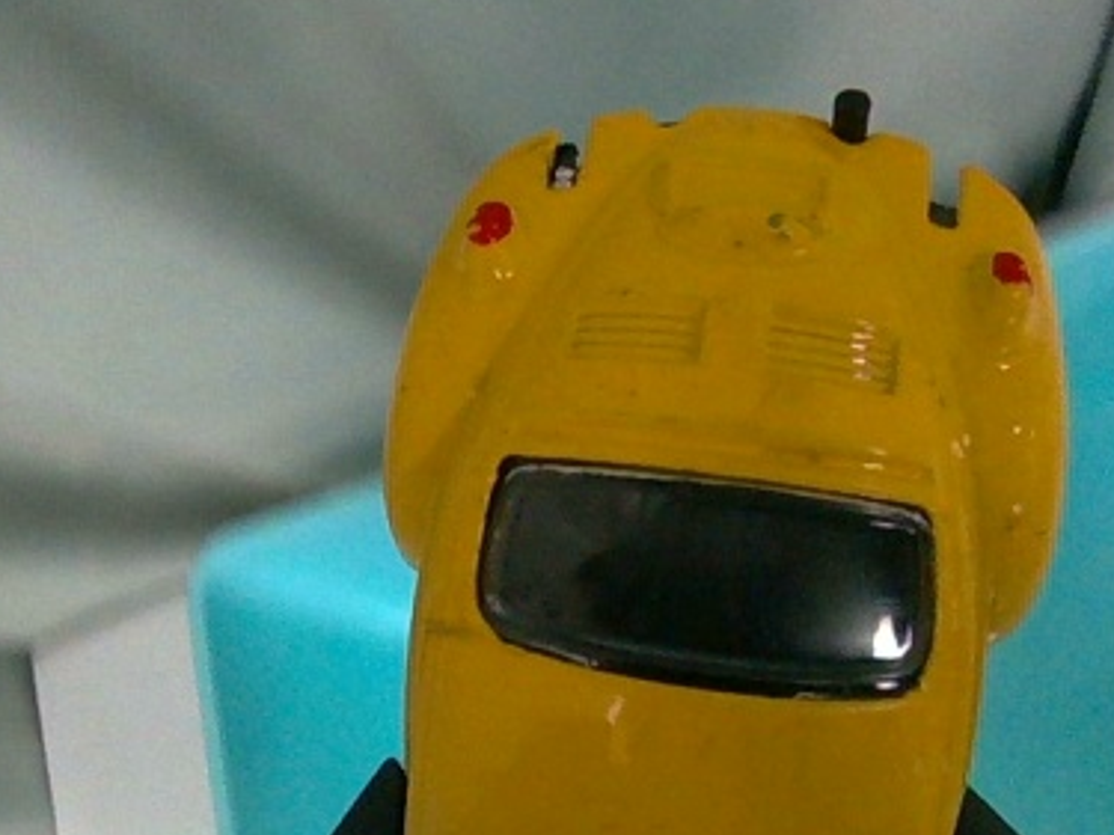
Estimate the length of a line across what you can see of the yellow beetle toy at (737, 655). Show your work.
Real size ≈ 3.6 cm
Edges: (411, 655), (987, 655)
Size in the image = 987 − 411 = 576 px
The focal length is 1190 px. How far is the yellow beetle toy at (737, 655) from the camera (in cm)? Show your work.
Distance from the camera = focal length × real size / size in the image = 1190 × 3.6 / 576 = 7.4 cm
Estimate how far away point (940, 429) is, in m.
0.071
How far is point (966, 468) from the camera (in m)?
0.073
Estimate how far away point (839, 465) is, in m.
0.070
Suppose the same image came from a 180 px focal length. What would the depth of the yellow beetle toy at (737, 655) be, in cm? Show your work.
Distance from the camera = focal length × real size / size in the image = 180 × 3.6 / 576 = 1.1 cm
